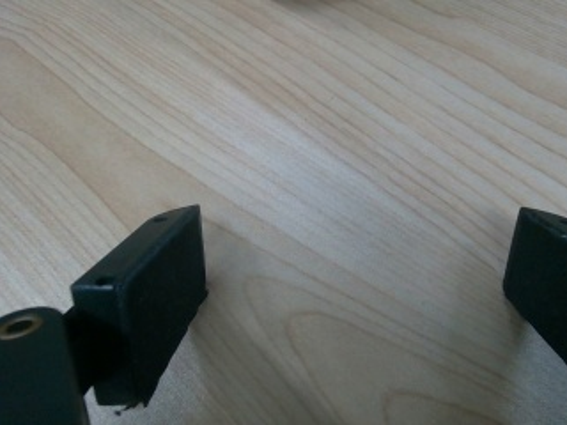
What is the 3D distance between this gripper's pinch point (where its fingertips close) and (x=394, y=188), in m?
0.02

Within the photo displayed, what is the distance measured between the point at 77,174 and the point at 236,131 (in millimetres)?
51

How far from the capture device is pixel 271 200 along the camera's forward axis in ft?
0.37

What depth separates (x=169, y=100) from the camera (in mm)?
136

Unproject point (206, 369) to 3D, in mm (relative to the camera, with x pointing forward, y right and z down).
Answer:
(94, -18, 37)

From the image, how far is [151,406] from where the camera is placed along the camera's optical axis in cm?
9.1

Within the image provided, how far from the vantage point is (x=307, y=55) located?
0.467ft

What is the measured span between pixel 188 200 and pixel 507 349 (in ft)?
0.31

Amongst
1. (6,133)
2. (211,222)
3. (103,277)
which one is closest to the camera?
(103,277)

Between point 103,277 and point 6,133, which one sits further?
point 6,133

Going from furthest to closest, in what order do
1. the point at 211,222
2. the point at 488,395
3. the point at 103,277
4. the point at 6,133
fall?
the point at 6,133, the point at 211,222, the point at 488,395, the point at 103,277

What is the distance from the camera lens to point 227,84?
0.14 metres

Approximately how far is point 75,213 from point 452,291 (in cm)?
10.9

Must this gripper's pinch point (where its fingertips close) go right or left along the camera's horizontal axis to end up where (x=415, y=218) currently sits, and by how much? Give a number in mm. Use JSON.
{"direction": "right", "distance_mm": 19}

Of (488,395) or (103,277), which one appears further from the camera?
(488,395)

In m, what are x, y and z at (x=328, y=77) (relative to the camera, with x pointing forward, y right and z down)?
(0.136, 0.016, -0.048)

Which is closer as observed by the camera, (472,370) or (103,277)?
(103,277)

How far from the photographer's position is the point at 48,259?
11.1 centimetres

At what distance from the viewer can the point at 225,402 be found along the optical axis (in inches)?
3.54

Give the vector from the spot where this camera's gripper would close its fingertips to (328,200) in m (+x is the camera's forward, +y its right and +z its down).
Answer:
(0.001, -0.005, -0.010)

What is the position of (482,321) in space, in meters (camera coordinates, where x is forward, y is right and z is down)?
(0.093, 0.050, 0.027)

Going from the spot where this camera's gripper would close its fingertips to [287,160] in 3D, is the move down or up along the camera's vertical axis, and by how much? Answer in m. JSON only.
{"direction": "up", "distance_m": 0.023}

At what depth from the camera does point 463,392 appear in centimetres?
8.6

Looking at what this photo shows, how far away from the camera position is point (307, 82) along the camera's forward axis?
13.6 centimetres

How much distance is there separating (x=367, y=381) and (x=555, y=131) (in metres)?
0.10

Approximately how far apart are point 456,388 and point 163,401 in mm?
68

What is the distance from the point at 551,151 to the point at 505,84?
3.0 cm
